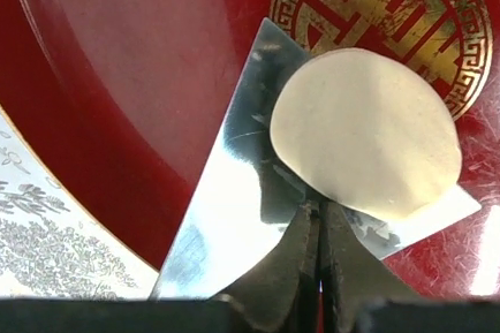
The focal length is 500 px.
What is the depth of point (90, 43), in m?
0.196
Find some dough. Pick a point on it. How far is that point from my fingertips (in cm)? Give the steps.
Where the fingertips would meet: at (321, 212), depth ≈ 14.9 cm
Dough: at (364, 138), depth ≈ 13.7 cm
Ahead = object depth − fingertip depth = 13.7 − 14.9 = -1.2 cm
Right of the fingertips ≈ 1.2 cm
Down from the fingertips ≈ -2.2 cm
Distance = √(ahead² + right² + down²) = √((-1.2)² + 1.2² + (-2.2)²) = 2.8 cm
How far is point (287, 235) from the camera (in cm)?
11.2
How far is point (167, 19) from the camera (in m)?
0.176
